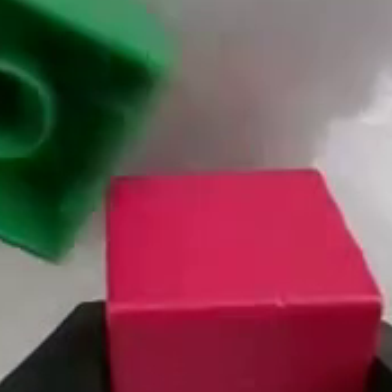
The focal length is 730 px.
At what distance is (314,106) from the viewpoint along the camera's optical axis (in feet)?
0.377

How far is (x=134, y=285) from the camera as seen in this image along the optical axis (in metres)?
0.082

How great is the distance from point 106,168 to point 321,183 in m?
0.030

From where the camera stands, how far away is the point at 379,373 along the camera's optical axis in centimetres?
8.4

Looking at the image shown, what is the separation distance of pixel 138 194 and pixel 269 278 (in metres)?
0.024

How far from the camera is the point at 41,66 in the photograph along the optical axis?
0.088 meters

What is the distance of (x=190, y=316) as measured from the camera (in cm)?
7.9

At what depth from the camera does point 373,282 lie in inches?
3.25

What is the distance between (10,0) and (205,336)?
45 mm

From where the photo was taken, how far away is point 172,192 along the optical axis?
9.9 centimetres

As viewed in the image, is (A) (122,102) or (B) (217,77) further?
(B) (217,77)

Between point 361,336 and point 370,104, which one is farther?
point 370,104

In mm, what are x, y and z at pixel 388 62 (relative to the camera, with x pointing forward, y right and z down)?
(111, 28, -20)

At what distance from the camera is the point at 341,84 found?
0.371 ft

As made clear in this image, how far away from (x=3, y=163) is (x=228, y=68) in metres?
0.037

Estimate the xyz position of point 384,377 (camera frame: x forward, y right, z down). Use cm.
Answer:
(8.3, 2.1, 2.0)

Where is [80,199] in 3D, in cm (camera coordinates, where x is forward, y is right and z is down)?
(9.6, -1.5, 0.1)

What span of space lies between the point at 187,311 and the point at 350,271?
0.019 metres

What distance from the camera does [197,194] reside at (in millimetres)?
99

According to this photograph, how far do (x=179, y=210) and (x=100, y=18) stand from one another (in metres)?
0.026

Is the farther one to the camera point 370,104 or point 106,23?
point 370,104
